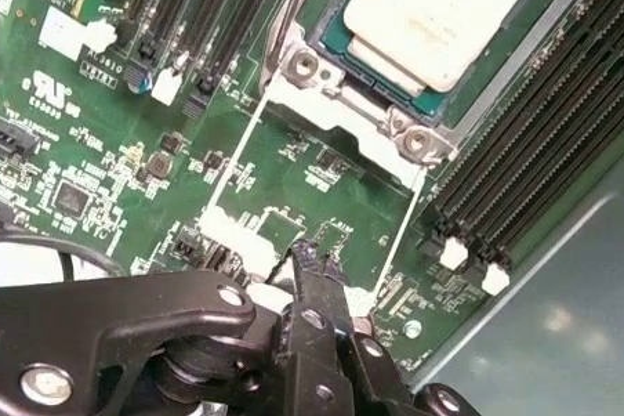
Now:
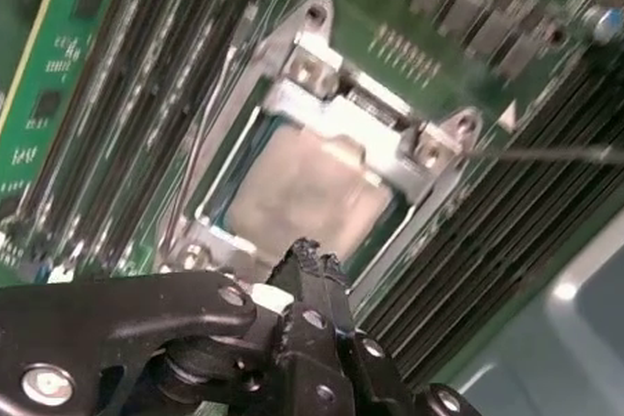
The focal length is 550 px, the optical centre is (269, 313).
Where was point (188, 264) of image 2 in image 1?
[300, 72]
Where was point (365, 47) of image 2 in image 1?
out of view
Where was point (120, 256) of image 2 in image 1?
[226, 69]
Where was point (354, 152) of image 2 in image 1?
out of view
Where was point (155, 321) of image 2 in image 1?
on the gripper
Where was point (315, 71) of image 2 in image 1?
out of view
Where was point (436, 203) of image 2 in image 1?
[565, 4]
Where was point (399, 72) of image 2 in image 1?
out of view
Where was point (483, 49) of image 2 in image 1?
out of view
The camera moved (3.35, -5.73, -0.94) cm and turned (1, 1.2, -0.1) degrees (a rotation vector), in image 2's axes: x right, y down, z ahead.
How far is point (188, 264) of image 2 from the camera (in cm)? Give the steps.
In image 1: (300, 72)
Lens distortion: small
Without the rotation = (300, 72) rotated by (-1, -1.2, 0.1) degrees = (289, 84)
Disparity in y = 84 - 264 = -180 px
Pixels from centre = 84 - 313 = -229 px
Depth = (focal length × move down - pixels from centre × move ahead) / disparity = (550 × (-5.73) - (-229) × (-0.94)) / (-180) = (-3151.5 - 215.26) / (-180) = -3366.76 / (-180) = 18.7 cm
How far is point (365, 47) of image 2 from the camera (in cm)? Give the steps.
In image 1: out of view, so can't triangulate
Estimated depth ≈ 15.6 cm
